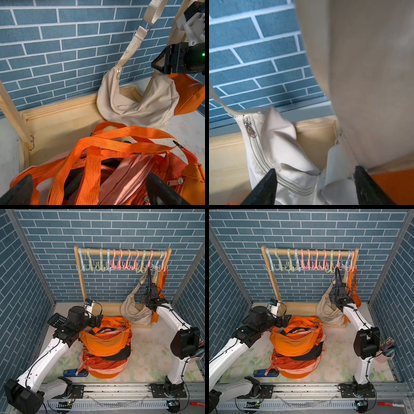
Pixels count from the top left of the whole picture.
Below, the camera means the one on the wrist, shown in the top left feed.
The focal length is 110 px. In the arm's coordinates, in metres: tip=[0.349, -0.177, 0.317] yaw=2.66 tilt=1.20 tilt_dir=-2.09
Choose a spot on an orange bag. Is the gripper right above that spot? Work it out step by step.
Orange bag: at (190, 97)
Spot straight below the gripper: (81, 199)
Error right in the picture ≈ 0.317 m
Error up in the picture ≈ 0.231 m
Picture right, in the arm's axes = (cos(yaw), sin(yaw)) = (cos(2.66), sin(2.66)) = (-0.886, 0.463)
Picture up, in the arm's axes = (-sin(yaw), cos(yaw)) = (-0.463, -0.886)
Move = error right · picture right + error up · picture up = 0.317 · (-0.886, 0.463) + 0.231 · (-0.463, -0.886) = (-0.388, -0.058) m
Goal = tip + move = (0.349, -0.177) + (-0.388, -0.058) = (-0.039, -0.235) m
Distance to move = √((-0.388)² + (-0.058)²) = 0.392 m
Lined up (within 0.02 m)? 0.392 ≥ 0.02, so no
